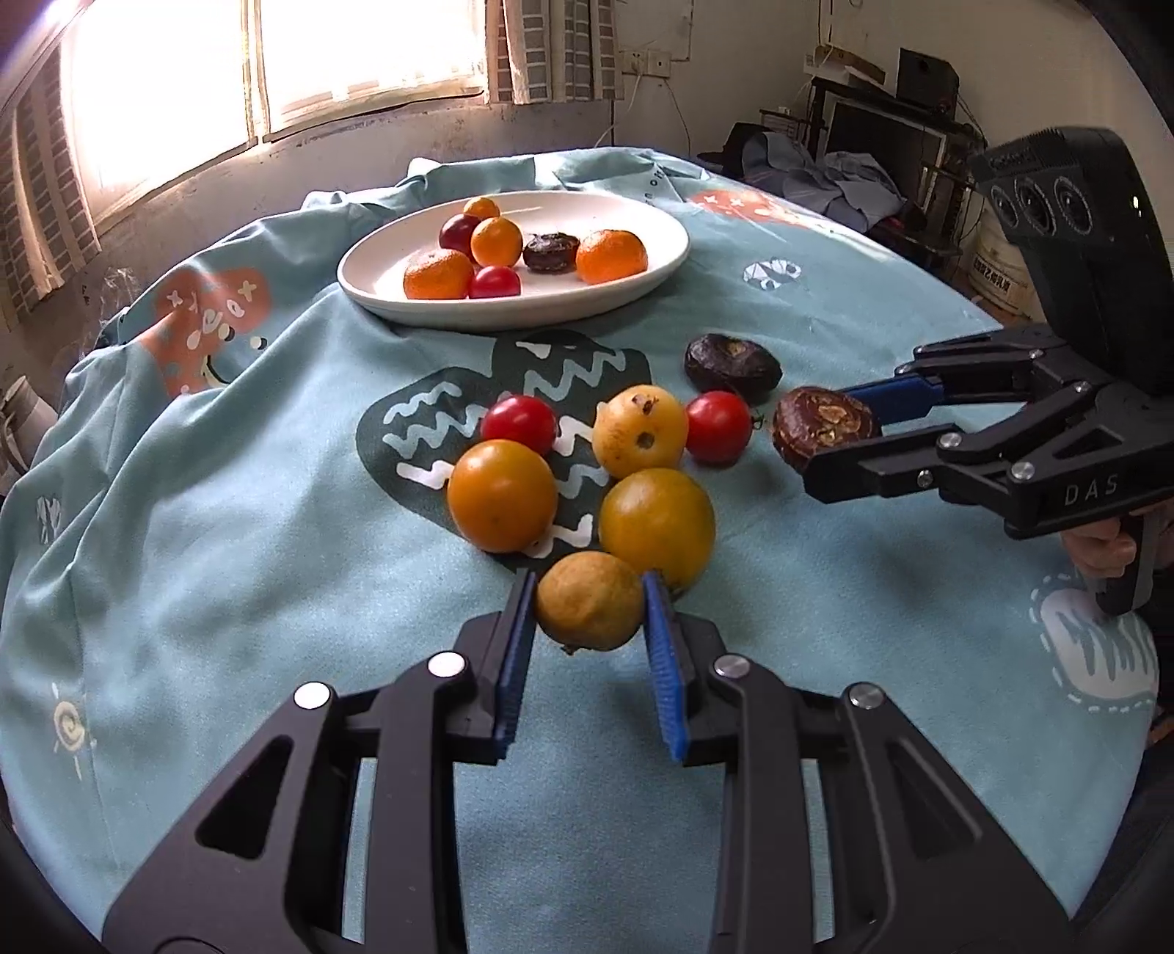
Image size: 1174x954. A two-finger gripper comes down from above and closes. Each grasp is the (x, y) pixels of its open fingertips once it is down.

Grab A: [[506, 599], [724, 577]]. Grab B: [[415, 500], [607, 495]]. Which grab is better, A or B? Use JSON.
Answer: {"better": "B", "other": "misses"}

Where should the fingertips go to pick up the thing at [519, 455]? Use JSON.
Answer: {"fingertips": [[427, 528], [588, 494]]}

